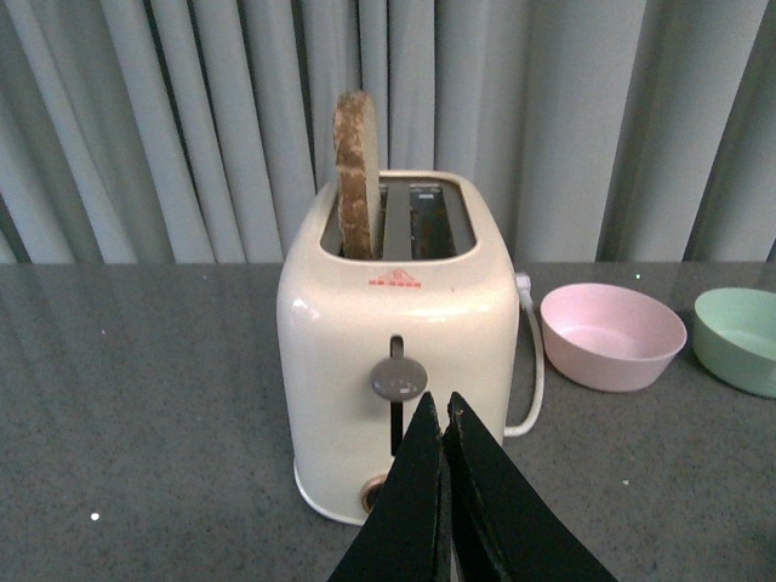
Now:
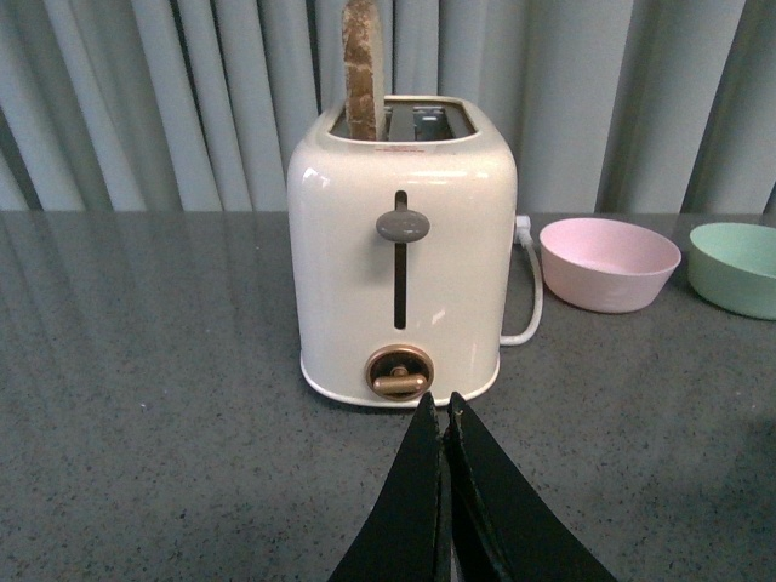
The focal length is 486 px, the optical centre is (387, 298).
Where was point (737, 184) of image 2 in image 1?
[741, 233]
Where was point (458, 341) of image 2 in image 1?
hidden
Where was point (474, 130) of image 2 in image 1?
[473, 233]
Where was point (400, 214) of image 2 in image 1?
[396, 364]
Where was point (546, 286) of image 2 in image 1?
[547, 360]
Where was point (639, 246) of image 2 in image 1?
[644, 318]
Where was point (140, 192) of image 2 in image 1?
[129, 242]
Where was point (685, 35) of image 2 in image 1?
[687, 90]
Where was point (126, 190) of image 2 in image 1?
[116, 240]
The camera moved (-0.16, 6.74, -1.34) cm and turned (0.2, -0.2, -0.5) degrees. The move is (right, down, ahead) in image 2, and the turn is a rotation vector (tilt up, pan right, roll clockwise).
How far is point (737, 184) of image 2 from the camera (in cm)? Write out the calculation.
Match in image 1: (741, 233)
Lens distortion: small
Without the rotation = (741, 233) rotated by (-0.2, 0.2, 0.5) degrees = (744, 238)
Disparity in y = 238 − 184 = 54 px
Pixels from centre = 238 − 298 = -60 px
Depth = (focal length × move down − pixels from centre × move ahead) / disparity = (486 × 6.74 − (-60) × (-1.34)) / 54 = (3275.64 − 80.4) / 54 = 3195.24 / 54 = 59.2 cm
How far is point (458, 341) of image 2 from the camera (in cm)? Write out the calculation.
Match in image 1: hidden, so can't triangulate
Estimated depth ≈ 27.4 cm
